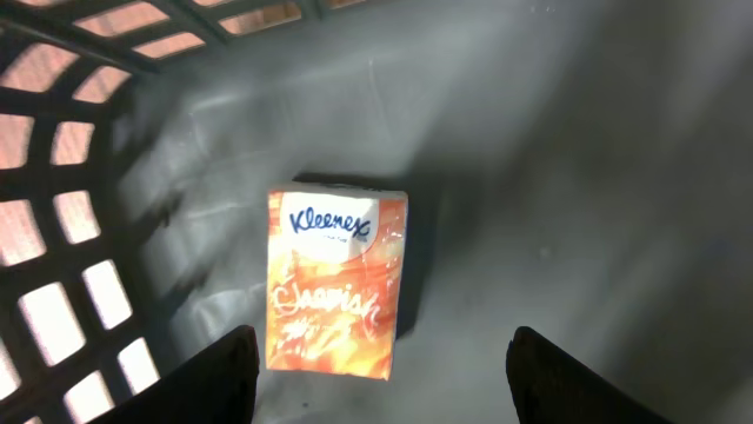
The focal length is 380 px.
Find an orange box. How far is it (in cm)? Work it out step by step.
Location: (335, 224)
Edges: (269, 274), (397, 286)
Size in the image = sqrt((397 - 269)**2 + (286 - 274)**2) = 129 px
Physical size ~ 4.6 cm
Distance = focal length * physical size / size in the image = 380 * 4.6 / 129 = 13.6 cm
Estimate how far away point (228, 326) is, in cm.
17.7
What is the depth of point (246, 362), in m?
0.093
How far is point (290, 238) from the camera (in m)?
0.132
